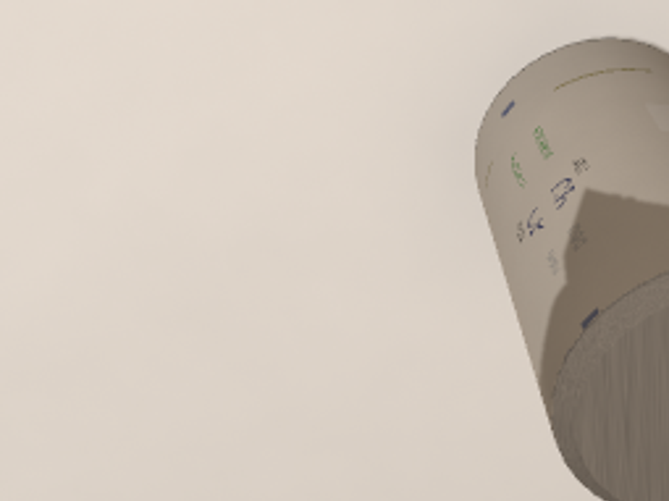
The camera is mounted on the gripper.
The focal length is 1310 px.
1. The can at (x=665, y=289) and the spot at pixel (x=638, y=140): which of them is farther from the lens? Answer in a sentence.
Of the can at (x=665, y=289) and the spot at pixel (x=638, y=140), the one sitting further away is the spot at pixel (x=638, y=140).
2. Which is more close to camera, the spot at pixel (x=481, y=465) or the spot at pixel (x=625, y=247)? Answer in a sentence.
Comparing the spot at pixel (x=481, y=465) with the spot at pixel (x=625, y=247), the nearer to the camera is the spot at pixel (x=625, y=247).
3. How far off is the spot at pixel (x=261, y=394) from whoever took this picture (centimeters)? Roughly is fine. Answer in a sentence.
Relative to the camera, the spot at pixel (x=261, y=394) sits at a depth of 41 centimetres.
